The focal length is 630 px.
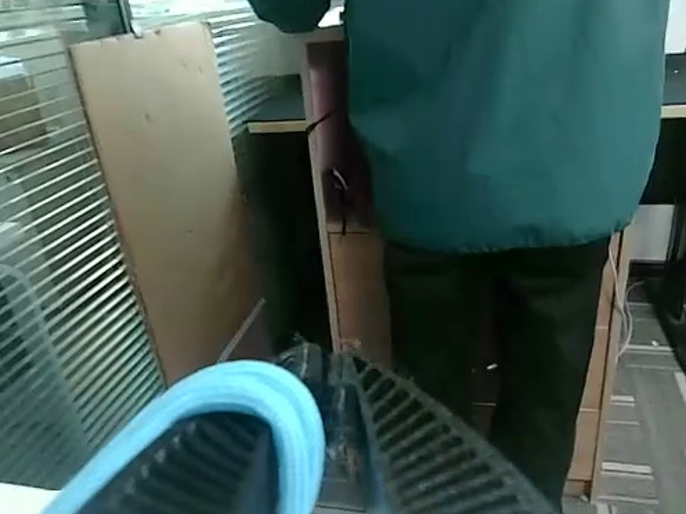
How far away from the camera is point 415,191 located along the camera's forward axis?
799 millimetres

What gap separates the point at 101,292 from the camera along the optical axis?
1006mm

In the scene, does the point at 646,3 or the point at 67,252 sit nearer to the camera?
the point at 646,3

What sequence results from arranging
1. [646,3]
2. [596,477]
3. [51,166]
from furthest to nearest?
[596,477], [51,166], [646,3]

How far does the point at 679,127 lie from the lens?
1.482 metres

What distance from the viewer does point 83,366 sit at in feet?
3.171

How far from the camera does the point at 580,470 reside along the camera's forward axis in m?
1.295

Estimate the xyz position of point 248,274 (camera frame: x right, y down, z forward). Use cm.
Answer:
(-23.0, 4.2, 151.4)

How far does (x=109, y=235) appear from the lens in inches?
40.55

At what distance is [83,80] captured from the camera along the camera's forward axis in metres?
0.978

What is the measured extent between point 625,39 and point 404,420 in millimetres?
685

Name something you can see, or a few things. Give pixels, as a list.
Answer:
- blue strap (223, 406)

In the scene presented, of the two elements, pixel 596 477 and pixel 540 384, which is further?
pixel 596 477

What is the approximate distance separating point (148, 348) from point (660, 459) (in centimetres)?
108.8

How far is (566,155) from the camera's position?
720 millimetres

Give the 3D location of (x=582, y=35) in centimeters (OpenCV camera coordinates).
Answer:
(25.4, -23.5, 66.6)

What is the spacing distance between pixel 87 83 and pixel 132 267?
30.7 centimetres

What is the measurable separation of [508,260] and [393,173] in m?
0.199
